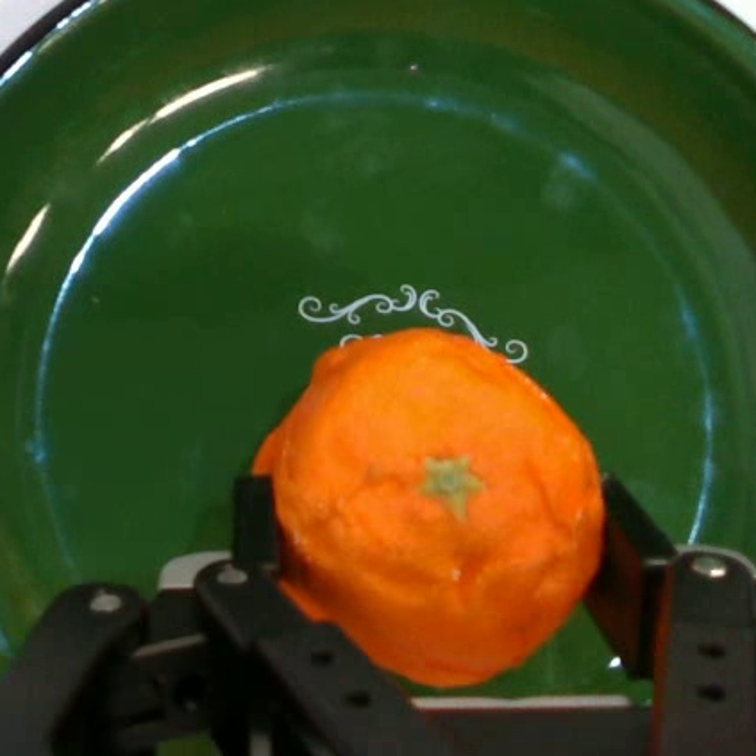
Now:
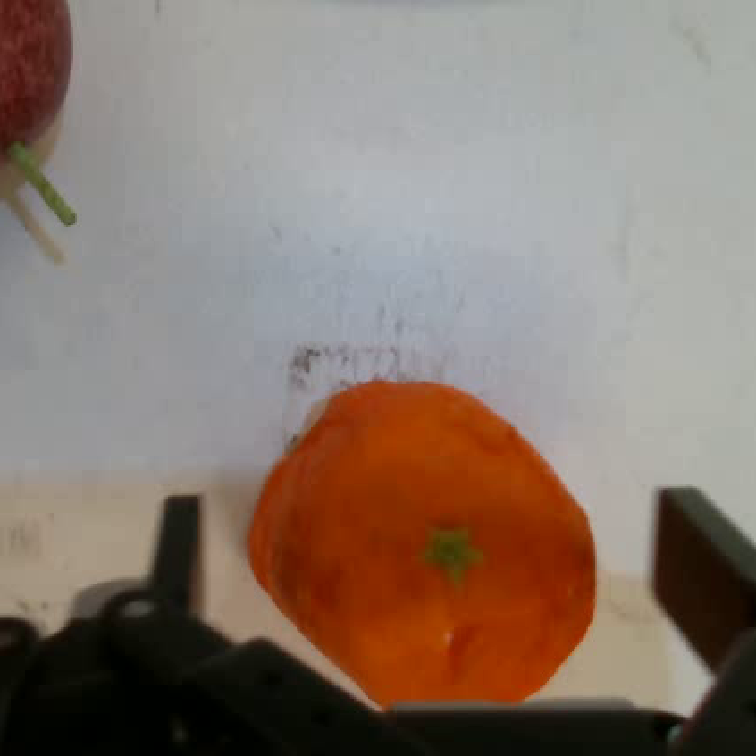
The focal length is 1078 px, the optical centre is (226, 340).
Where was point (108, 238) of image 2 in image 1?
out of view
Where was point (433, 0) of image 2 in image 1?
out of view
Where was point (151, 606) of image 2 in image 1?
on the gripper
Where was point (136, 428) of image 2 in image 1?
out of view
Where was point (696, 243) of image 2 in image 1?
out of view
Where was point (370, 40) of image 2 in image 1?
out of view
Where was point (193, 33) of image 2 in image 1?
out of view
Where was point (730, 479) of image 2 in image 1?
out of view
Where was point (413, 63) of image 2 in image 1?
out of view
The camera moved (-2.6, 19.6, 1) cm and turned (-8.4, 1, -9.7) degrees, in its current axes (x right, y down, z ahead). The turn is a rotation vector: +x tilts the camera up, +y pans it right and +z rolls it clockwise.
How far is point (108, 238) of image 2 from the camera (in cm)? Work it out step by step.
Same point in image 1: out of view, so can't triangulate
Depth ≈ 23.8 cm
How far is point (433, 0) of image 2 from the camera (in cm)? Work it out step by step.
Same point in image 1: out of view, so can't triangulate
Depth ≈ 24.0 cm
